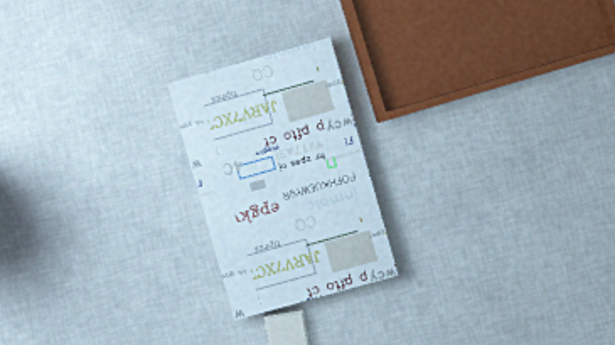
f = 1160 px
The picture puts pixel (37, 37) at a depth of 878 mm.
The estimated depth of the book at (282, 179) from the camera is 879 mm.
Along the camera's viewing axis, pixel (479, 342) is 924 mm out.
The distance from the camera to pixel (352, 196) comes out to 884 mm.
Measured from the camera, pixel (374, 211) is 887 mm away.
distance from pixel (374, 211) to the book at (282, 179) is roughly 73 mm
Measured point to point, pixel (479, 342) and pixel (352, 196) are 152 mm apart.
